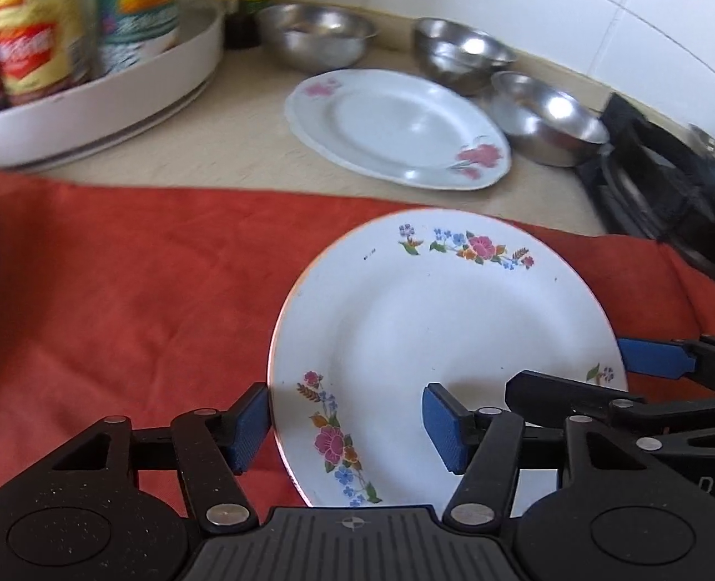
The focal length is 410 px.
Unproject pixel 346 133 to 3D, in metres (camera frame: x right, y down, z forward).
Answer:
(-0.008, -0.115, 0.289)

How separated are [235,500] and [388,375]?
4.28 inches

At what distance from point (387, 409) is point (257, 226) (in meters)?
0.12

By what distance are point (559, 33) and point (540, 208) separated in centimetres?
32.3

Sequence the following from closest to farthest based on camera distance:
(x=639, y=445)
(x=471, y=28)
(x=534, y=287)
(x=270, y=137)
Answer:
1. (x=639, y=445)
2. (x=534, y=287)
3. (x=270, y=137)
4. (x=471, y=28)

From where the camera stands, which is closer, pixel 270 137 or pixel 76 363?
pixel 76 363

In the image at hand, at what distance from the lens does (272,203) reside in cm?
23.8

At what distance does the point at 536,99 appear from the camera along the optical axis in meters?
0.34

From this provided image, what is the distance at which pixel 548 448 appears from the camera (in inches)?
3.48

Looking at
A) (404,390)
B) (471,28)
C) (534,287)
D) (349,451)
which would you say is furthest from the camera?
(471,28)

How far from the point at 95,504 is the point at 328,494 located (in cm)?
8.6

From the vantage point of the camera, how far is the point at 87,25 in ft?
0.61

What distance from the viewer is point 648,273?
26.3cm

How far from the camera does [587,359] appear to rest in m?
0.17

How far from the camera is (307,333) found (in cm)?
16.2

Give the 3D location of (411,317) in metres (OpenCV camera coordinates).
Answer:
(0.023, 0.012, 0.180)

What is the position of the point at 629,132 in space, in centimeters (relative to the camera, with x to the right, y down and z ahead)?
(26.4, -15.4, 31.9)

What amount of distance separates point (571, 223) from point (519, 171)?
0.06 metres

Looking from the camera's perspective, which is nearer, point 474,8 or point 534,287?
point 534,287

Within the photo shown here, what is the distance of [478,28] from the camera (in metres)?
0.43

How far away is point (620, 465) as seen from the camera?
0.234 ft

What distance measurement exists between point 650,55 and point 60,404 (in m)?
0.73

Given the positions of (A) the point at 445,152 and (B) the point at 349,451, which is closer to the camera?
(B) the point at 349,451
